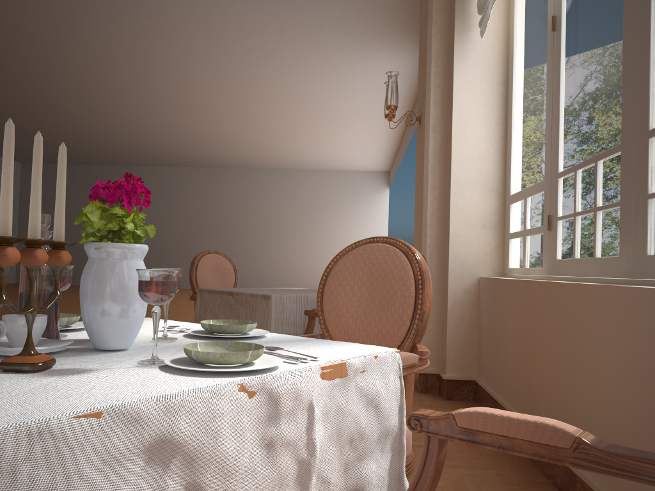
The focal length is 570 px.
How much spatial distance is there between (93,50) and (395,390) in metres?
9.01

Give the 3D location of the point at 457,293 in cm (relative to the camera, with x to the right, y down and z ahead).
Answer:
(84, 26, 366)

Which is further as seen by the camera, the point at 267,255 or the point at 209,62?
the point at 267,255

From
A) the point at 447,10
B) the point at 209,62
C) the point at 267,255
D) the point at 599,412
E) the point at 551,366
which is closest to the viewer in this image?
the point at 599,412

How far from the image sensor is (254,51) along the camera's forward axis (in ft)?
27.6

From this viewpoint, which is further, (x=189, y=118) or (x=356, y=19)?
(x=189, y=118)

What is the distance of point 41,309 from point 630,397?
157 cm

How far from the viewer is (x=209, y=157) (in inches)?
663

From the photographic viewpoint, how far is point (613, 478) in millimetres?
1734

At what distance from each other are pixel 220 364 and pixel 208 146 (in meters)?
15.0

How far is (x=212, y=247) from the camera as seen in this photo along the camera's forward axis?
60.7ft

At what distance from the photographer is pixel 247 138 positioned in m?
14.2

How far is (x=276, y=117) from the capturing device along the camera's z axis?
1207cm

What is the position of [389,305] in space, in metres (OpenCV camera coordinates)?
(0.18, 0.15, 1.65)

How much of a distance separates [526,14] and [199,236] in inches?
635

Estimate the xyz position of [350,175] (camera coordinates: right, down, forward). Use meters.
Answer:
(0.76, -2.49, 18.36)

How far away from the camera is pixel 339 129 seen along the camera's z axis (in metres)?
13.0

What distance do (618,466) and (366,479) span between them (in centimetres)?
40

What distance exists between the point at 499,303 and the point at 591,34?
1.42 m

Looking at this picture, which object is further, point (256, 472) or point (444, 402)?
point (444, 402)

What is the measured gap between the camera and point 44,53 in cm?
874

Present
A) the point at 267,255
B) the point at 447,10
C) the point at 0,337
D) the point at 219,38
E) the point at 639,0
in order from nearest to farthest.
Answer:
the point at 0,337 < the point at 639,0 < the point at 447,10 < the point at 219,38 < the point at 267,255

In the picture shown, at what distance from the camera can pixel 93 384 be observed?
679 millimetres
